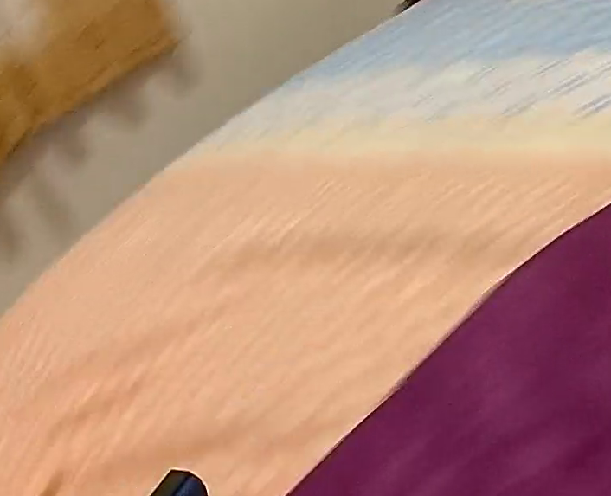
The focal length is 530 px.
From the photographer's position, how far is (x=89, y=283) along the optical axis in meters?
0.466

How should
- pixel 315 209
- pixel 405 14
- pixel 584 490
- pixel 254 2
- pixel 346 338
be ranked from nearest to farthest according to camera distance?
pixel 584 490 < pixel 346 338 < pixel 315 209 < pixel 405 14 < pixel 254 2

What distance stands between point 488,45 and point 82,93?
108.6 centimetres

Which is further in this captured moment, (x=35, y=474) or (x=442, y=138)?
(x=442, y=138)

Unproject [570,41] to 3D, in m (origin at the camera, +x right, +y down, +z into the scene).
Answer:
(0.279, -0.241, 0.510)

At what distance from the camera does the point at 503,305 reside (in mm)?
195

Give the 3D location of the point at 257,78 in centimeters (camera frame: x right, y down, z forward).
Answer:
(-17.9, -57.4, 175.2)

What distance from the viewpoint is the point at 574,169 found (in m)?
0.301

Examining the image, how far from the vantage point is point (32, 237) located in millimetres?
1286

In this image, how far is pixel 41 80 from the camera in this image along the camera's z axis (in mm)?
1201

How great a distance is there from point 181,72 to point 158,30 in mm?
165

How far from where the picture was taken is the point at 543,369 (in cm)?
16.4

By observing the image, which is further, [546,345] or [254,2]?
[254,2]

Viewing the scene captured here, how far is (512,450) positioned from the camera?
0.146 m

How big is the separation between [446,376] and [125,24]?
145.7 cm

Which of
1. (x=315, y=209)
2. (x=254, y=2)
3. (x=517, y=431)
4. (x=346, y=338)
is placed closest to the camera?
(x=517, y=431)

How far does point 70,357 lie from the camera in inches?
14.37

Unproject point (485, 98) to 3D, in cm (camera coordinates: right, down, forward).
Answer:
(15.6, -13.9, 45.0)

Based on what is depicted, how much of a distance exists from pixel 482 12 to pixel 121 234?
2.104 feet

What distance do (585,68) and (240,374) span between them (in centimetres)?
40.2

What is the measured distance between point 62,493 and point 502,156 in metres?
0.353

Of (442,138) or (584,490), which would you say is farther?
(442,138)

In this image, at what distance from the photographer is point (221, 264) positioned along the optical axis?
0.372 meters
